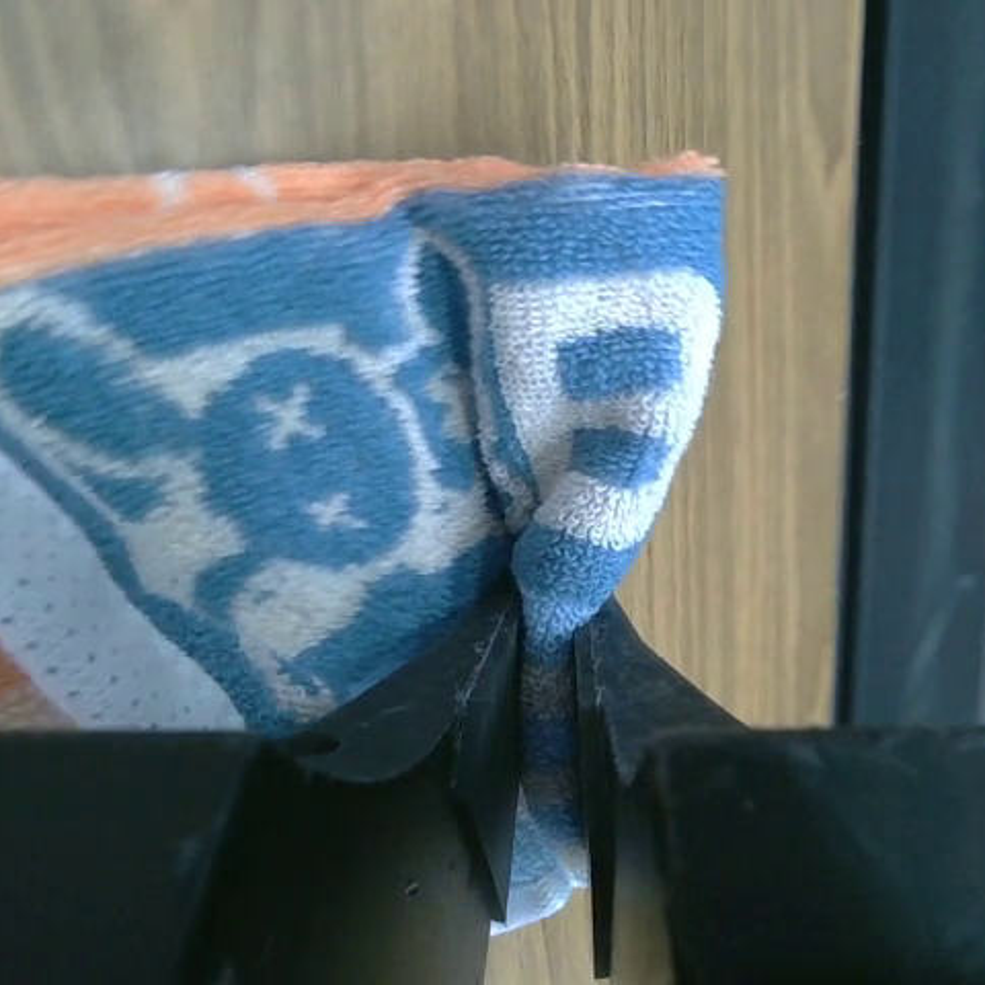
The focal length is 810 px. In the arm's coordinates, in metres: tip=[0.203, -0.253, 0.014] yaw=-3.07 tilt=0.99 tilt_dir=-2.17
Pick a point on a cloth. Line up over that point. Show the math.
Cloth: at (251, 419)
Going straight down, the gripper lands at: (510, 580)
Offset right in the image ≈ -0.055 m
Offset up in the image ≈ 0.035 m
Image right, in the arm's axes = (cos(yaw), sin(yaw)) = (cos(-3.07), sin(-3.07)) = (-0.997, -0.072)
Image up, in the arm's axes = (-sin(yaw), cos(yaw)) = (0.072, -0.997)
Move = offset right · image right + offset up · image up = -0.055 · (-0.997, -0.072) + 0.035 · (0.072, -0.997) = (0.057, -0.031) m
Target = tip + move = (0.203, -0.253) + (0.057, -0.031) = (0.260, -0.284) m
Length of the move = √(0.057² + (-0.031)²) = 0.065 m
Lined up already (within 0.02 m)? 0.065 ≥ 0.02, so no
